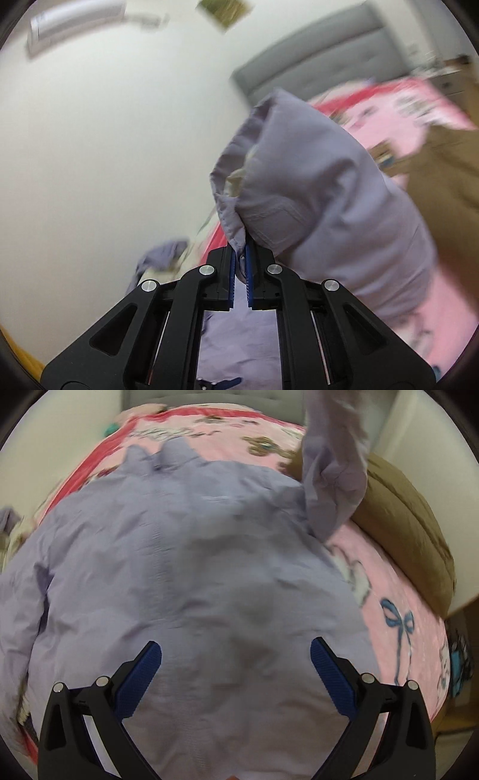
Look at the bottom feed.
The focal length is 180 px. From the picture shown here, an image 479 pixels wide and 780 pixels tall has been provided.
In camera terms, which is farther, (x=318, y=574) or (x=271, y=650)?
(x=318, y=574)

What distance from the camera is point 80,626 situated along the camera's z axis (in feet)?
0.458

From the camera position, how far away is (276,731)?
14.3cm

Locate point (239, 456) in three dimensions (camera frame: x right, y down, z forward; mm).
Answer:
(5, -391, 425)

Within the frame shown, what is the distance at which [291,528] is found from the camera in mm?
275

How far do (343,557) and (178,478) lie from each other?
13.44 inches

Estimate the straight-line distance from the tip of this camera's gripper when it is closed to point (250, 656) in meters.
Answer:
0.055

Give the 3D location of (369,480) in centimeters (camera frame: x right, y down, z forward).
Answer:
(28.8, -24.5, 27.2)

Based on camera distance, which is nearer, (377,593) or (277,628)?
(277,628)

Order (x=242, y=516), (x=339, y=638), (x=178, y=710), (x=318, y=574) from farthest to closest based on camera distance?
(x=242, y=516)
(x=318, y=574)
(x=339, y=638)
(x=178, y=710)

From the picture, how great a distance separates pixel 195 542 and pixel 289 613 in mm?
141

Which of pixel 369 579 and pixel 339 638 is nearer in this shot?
pixel 339 638

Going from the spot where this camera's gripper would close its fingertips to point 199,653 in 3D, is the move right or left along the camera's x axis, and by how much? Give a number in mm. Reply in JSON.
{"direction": "left", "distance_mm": 38}

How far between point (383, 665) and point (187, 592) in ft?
1.024

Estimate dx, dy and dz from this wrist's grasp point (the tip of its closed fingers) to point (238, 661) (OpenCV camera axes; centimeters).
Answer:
(0.1, 3.3, 4.4)

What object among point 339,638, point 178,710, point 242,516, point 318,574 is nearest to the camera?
point 178,710

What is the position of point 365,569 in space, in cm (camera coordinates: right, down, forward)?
(24.2, -4.4, 28.9)

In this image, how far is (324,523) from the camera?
0.247 metres

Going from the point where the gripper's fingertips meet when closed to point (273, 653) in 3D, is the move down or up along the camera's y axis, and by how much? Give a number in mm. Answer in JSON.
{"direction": "down", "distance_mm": 26}

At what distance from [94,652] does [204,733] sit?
0.136 metres

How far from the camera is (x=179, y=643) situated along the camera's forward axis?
0.176 metres

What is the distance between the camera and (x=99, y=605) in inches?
6.25

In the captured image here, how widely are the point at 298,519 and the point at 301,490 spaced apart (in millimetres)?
71

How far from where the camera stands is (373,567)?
0.297m

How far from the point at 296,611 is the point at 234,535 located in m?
0.126

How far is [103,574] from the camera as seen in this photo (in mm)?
176

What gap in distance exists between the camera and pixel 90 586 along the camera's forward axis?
0.165 meters
